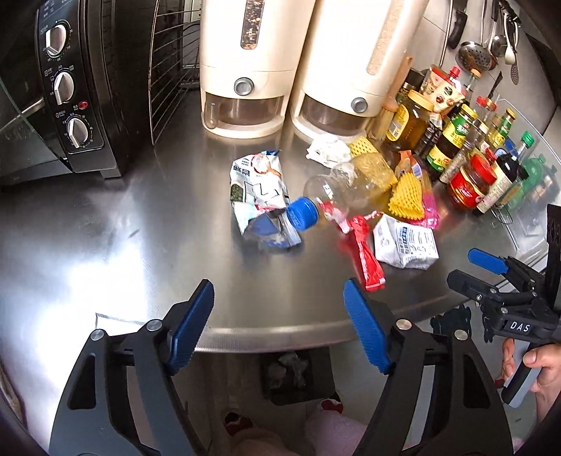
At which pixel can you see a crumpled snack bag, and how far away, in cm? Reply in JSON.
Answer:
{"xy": [257, 196], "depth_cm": 22.8}

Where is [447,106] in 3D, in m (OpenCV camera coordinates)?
(0.342, -0.242, 0.288)

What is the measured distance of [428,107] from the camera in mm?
294

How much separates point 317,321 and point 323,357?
528 millimetres

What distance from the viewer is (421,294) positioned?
218 millimetres

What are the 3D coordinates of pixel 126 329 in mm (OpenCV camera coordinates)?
(-144, 97, 146)

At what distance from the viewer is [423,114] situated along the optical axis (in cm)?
31.1

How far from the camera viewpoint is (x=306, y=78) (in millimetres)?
292

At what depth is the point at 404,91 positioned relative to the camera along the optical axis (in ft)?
1.075

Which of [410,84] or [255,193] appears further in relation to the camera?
[410,84]

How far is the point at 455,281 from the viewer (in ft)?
0.456

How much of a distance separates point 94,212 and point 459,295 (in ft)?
1.713

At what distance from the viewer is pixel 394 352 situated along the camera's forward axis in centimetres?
6.0

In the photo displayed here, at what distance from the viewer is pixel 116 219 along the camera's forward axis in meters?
0.206

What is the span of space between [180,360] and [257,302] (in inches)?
5.10

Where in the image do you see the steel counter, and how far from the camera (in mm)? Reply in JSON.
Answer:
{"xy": [105, 217], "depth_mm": 204}

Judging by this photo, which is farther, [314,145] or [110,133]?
[314,145]

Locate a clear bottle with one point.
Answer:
(345,187)

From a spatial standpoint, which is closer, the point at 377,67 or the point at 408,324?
the point at 408,324

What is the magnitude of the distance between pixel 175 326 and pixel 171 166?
0.846ft
